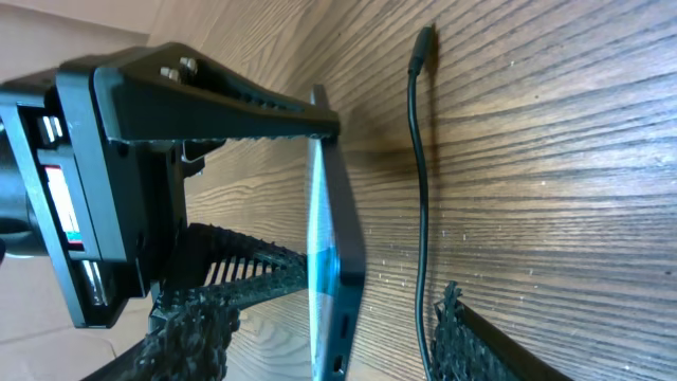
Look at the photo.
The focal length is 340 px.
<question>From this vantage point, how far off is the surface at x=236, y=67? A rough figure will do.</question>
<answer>40 cm</answer>
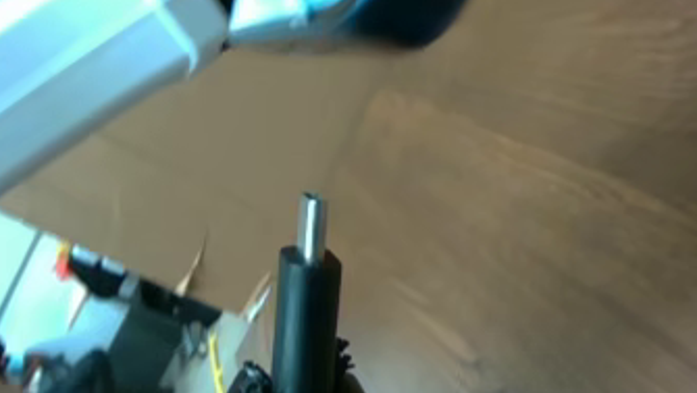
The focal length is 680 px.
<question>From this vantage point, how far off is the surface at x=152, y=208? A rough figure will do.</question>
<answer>87 cm</answer>
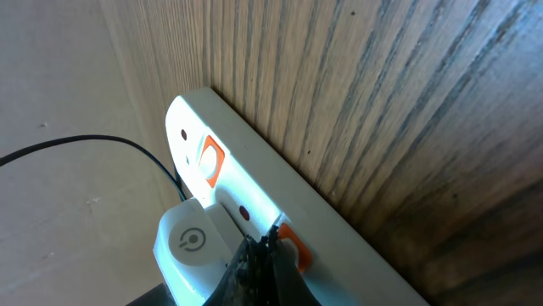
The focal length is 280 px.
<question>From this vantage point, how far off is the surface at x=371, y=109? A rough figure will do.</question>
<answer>7 cm</answer>
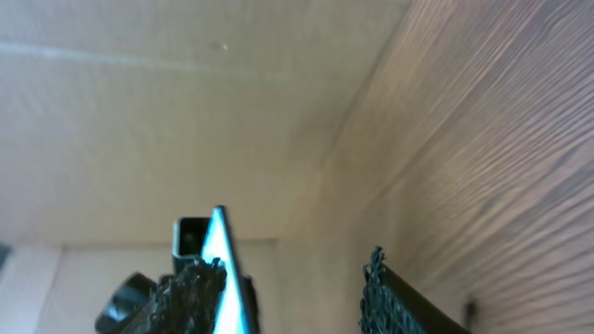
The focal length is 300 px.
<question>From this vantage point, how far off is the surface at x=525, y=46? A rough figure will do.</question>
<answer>24 cm</answer>
